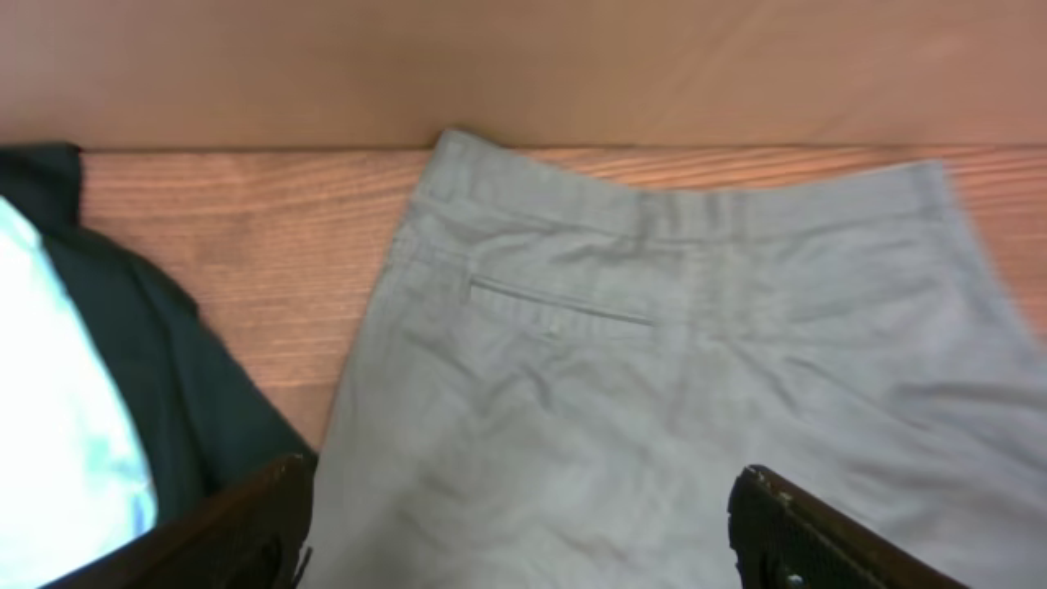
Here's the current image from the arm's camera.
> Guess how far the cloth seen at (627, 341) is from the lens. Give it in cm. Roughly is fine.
About 38 cm.
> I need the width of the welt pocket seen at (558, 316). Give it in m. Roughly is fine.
Approximately 0.03 m.
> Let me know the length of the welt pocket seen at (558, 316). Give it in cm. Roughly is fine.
13 cm.
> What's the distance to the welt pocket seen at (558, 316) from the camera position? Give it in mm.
Roughly 378 mm from the viewpoint.
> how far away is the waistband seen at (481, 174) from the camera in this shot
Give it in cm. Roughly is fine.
The waistband seen at (481, 174) sits about 39 cm away.
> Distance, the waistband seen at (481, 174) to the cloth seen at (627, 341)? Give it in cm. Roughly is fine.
I get 16 cm.
